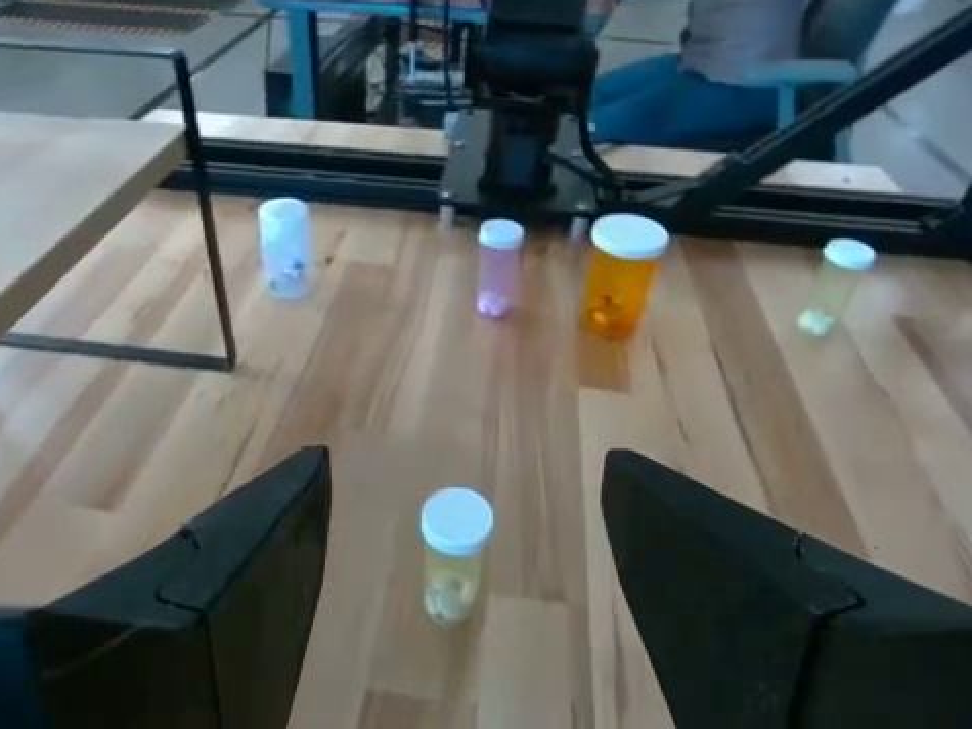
The white cap at (459, 510) has a width of 2.6 cm.
From the pale lavender bottle at (500, 230) to the white cap at (459, 510) it is 22.0 cm.
The image puts the white cap at (459, 510) at a depth of 24.8 cm.
